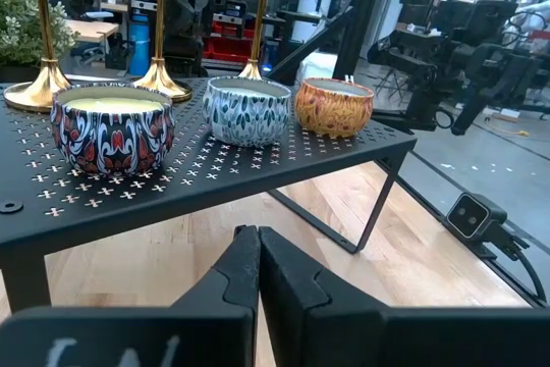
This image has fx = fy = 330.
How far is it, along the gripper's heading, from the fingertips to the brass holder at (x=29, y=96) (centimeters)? About 14.7 cm.
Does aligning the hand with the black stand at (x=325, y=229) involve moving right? Yes.
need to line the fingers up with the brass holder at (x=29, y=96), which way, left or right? Left.
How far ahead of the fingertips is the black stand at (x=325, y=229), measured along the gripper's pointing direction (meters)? About 0.253 m.
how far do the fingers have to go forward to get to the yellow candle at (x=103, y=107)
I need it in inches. About 2.5 in.
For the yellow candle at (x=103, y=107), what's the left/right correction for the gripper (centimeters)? 7.1 cm left.
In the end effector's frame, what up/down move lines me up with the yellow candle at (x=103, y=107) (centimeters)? 3.7 cm up.
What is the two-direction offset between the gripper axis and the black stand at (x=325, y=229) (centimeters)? 10.2 cm right / 12.5 cm down.
